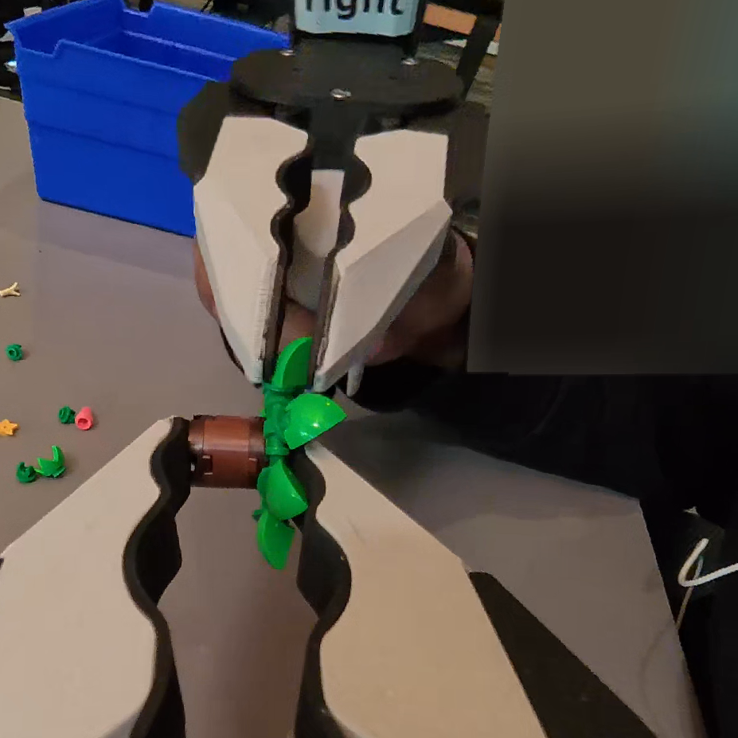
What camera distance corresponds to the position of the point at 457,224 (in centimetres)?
36.5

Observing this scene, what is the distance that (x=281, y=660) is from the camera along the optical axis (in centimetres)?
21.0

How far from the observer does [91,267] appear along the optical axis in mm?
401

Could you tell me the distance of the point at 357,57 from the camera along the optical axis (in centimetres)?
23.8

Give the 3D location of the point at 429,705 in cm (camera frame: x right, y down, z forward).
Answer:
(0.7, 3.9, 6.9)

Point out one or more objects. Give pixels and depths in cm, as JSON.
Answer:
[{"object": "blue bin", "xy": [118, 108], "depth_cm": 42.2}]

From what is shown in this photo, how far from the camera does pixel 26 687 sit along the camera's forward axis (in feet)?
0.206

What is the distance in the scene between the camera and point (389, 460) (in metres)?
0.325

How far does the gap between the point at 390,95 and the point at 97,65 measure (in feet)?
0.907

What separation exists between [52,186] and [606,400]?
1.255ft

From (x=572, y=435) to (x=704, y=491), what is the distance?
0.074 metres

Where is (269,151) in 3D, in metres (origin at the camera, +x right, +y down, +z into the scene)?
(-0.029, -0.055, 0.183)

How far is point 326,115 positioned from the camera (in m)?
0.210

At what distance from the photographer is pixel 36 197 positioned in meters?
0.459
